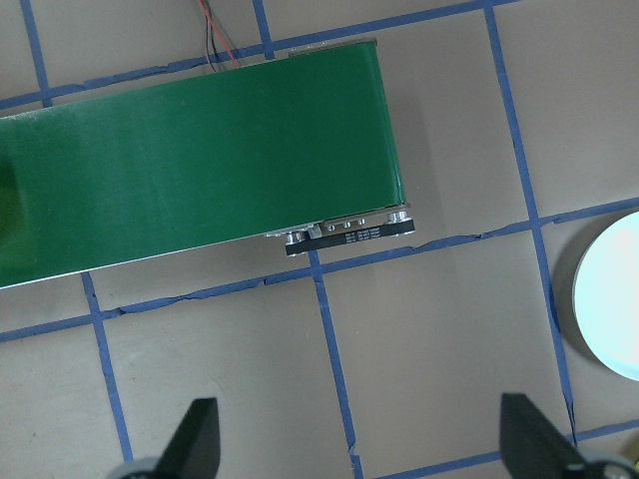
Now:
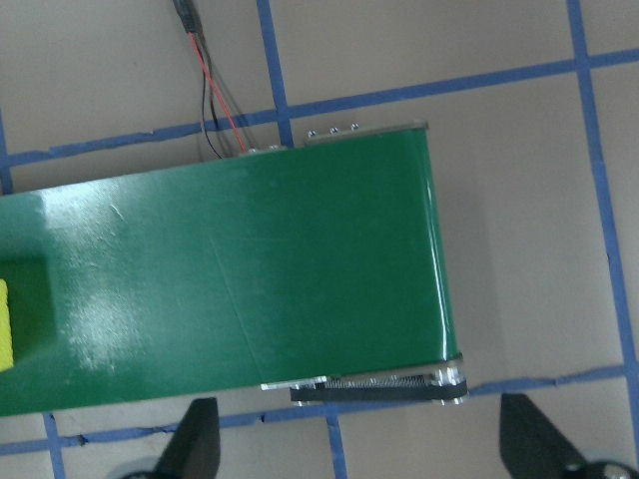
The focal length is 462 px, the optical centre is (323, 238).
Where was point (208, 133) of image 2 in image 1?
[212, 64]
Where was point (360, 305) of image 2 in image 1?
[335, 168]
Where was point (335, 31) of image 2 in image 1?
out of view
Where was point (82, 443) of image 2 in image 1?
[120, 314]
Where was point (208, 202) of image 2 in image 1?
[220, 100]
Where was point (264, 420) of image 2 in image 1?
[265, 282]
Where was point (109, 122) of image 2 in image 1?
[132, 58]
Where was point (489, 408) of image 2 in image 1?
[435, 260]
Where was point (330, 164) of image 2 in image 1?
[308, 68]
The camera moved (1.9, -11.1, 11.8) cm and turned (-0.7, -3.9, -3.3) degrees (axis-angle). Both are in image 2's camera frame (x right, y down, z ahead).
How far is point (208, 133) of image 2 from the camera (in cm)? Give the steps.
Same point in image 1: (212, 64)
Lens distortion: small
With the camera's turn undone = (212, 64) rotated by (0.7, 3.9, 3.3) degrees = (255, 55)
Disparity in y = 55 - 133 = -78 px
Pixels from centre = 55 - 238 = -183 px
Depth = (focal length · move down - pixels from centre · move ahead) / disparity = (462 · (-11.1) - (-183) · 11.8) / (-78) = (-5128.2 - (-2159.4)) / (-78) = -2968.8 / (-78) = 38.1 cm
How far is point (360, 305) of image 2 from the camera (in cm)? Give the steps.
Same point in image 1: (335, 168)
Lens distortion: small
With the camera's turn undone = (335, 168) rotated by (0.7, 3.9, 3.3) degrees = (371, 164)
Disparity in y = 164 - 305 = -141 px
Pixels from centre = 164 - 238 = -74 px
Depth = (focal length · move down - pixels from centre · move ahead) / disparity = (462 · (-11.1) - (-74) · 11.8) / (-141) = (-5128.2 - (-873.2)) / (-141) = -4255 / (-141) = 30.2 cm
